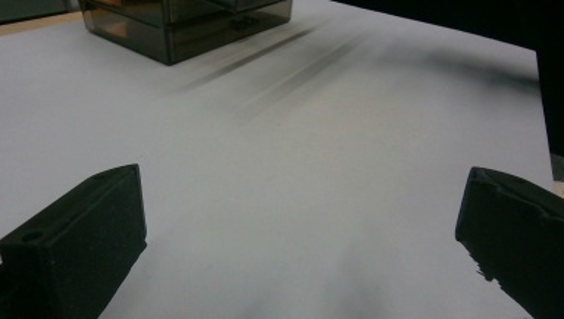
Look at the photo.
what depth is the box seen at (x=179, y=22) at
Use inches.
11.6 in

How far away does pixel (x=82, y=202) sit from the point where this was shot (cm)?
6.7 cm

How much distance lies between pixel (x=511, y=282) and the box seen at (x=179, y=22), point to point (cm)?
31.0 cm

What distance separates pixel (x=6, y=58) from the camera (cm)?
28.6 cm

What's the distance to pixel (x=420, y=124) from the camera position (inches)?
10.9 in

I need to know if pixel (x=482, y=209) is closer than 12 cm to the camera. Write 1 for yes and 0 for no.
1

